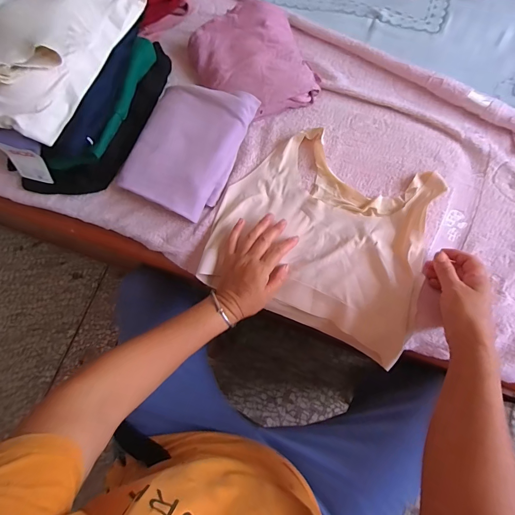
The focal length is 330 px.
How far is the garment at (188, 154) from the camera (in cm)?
52.9
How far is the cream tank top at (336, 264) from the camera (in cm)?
50.1
